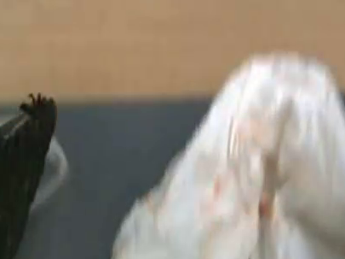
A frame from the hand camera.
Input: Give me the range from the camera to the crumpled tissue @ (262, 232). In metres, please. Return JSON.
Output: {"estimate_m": 0.124}
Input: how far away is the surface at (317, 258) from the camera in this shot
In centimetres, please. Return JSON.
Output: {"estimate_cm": 12.0}
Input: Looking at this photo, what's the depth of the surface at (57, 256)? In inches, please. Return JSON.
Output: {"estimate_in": 5.3}
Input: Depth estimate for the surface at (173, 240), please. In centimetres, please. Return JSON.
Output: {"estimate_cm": 11.9}
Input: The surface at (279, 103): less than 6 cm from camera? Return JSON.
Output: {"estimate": false}
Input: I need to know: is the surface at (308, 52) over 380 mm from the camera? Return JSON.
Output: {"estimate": false}
